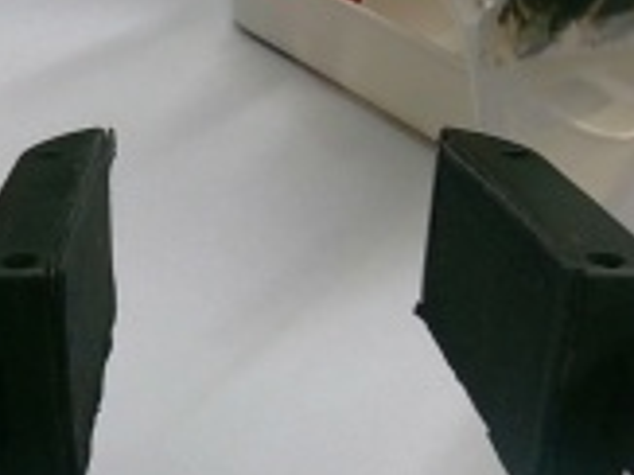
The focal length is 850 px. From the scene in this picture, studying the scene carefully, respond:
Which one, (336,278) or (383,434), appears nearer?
(383,434)

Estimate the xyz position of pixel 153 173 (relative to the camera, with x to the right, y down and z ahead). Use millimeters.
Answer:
(-70, -27, 356)

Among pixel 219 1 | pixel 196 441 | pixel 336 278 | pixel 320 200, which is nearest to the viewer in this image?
pixel 196 441

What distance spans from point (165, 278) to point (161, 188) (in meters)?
0.051

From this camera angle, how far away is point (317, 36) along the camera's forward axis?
16.26 inches

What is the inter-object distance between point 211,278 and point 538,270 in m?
0.241

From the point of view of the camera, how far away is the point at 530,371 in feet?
0.296

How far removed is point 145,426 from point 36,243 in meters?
0.197

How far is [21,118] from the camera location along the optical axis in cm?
36.3

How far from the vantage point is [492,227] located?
0.098m

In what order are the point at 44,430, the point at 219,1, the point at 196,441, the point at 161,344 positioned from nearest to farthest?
the point at 44,430 → the point at 196,441 → the point at 161,344 → the point at 219,1

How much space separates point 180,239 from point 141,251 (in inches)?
0.68

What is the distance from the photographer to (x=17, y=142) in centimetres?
35.1

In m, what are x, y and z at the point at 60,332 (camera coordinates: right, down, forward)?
(-0.025, 0.009, 0.078)

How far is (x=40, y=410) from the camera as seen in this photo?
8.0 centimetres

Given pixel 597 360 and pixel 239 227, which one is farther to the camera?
pixel 239 227

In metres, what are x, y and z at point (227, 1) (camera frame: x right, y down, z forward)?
(-0.052, -0.133, 0.474)

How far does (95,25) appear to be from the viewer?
429 mm

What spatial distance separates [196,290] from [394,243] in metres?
0.090

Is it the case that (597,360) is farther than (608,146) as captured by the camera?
No

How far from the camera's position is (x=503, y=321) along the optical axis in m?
0.096

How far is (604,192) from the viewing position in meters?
0.381

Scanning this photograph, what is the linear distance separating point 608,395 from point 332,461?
0.646 ft
